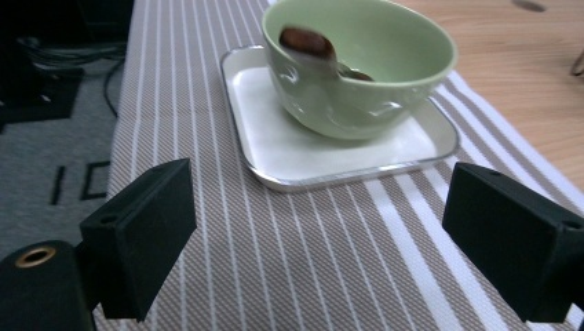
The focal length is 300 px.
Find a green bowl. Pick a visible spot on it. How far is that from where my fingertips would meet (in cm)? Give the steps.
Where the fingertips would meet: at (319, 183), depth ≈ 11.2 cm
Green bowl: at (391, 44), depth ≈ 22.8 cm
Ahead = object depth - fingertip depth = 22.8 - 11.2 = 11.6 cm
Right of the fingertips ≈ 6.7 cm
Down from the fingertips ≈ -9.9 cm
Distance = √(ahead² + right² + down²) = √(11.6² + 6.7² + (-9.9)²) = 16.7 cm
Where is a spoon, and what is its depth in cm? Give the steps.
Location: (313, 54)
Opposite edges: (317, 71), (332, 46)
Size in pixels = √((332 - 317)² + (71 - 46)²) = 29 px
Actual size ≈ 1.5 cm
Distance from the camera = focal length · actual size / size in pixels = 300 · 1.5 / 29 = 15.5 cm
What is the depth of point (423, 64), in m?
0.21
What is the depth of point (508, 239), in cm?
7.3
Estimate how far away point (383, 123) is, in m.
0.18
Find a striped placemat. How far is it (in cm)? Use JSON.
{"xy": [338, 258], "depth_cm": 16.0}
